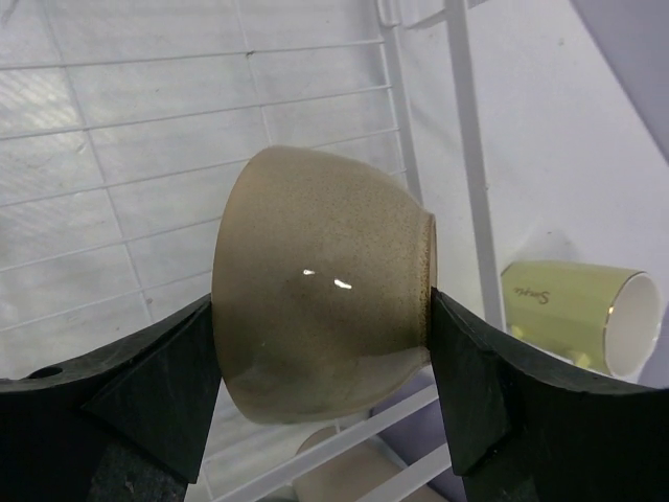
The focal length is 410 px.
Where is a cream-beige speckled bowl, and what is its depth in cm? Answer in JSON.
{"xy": [326, 261], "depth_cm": 11.5}
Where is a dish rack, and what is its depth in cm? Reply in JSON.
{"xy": [138, 105], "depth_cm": 22.8}
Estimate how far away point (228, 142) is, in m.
0.255
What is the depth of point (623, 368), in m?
0.304
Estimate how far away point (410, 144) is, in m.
0.312
